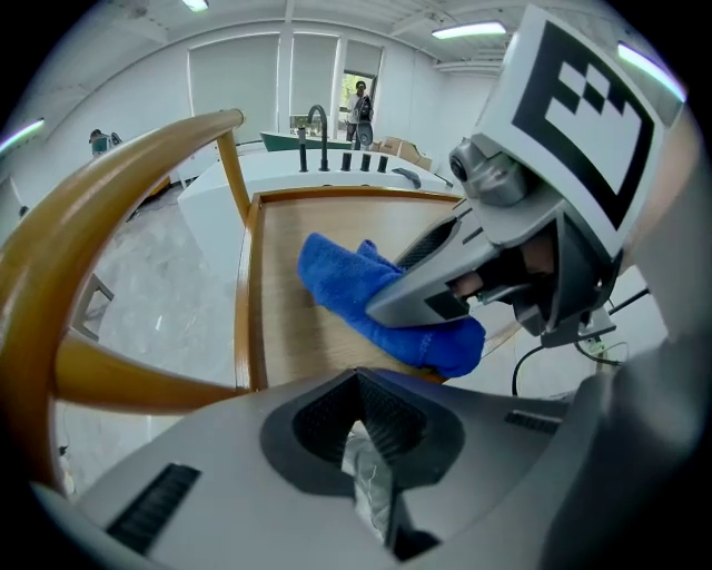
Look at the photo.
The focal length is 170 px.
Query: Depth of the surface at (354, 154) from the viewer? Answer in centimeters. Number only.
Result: 102.1
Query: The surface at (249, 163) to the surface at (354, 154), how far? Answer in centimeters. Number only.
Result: 70.3
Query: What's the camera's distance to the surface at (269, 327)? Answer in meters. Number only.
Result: 0.132
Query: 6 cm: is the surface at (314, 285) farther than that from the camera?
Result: Yep.
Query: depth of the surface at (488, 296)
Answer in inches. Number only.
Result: 2.8
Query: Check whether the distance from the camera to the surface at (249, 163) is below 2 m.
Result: Yep.
